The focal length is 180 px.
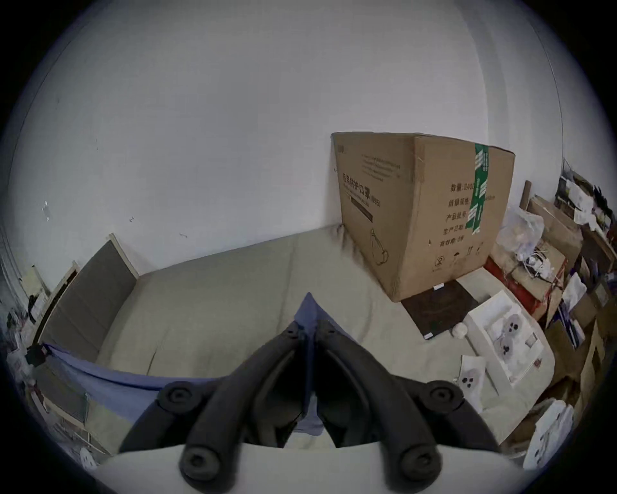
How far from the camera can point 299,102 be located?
2.186ft

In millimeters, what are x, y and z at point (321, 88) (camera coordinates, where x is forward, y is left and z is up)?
(636, -61, 732)

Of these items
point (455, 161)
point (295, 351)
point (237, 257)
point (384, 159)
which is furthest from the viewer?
point (237, 257)

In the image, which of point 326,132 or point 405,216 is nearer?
point 405,216

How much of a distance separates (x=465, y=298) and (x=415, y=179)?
482 mm

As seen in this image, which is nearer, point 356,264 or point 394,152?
point 394,152

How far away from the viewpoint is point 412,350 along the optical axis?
39.6 cm

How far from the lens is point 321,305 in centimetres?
59.1

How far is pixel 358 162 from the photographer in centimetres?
59.1

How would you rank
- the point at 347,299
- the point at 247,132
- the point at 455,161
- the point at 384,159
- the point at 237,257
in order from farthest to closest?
the point at 237,257 → the point at 247,132 → the point at 347,299 → the point at 384,159 → the point at 455,161

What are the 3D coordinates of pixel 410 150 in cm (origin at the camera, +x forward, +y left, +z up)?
(30.6, -21.0, 19.9)

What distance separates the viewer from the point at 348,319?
52.8cm

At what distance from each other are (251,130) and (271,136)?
0.100 meters

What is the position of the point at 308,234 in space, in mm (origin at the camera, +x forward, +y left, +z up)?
(978, 0, 66)

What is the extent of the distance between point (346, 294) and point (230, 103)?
947 mm

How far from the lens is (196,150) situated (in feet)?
2.263

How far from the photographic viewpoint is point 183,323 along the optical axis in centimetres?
58.4

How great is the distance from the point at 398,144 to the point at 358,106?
59.0cm

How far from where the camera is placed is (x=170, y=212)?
818 millimetres

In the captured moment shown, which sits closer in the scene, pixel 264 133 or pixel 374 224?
pixel 374 224

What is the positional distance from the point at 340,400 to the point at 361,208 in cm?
68.9

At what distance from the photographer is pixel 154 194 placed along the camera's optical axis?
741 mm

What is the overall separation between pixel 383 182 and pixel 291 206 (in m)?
0.569
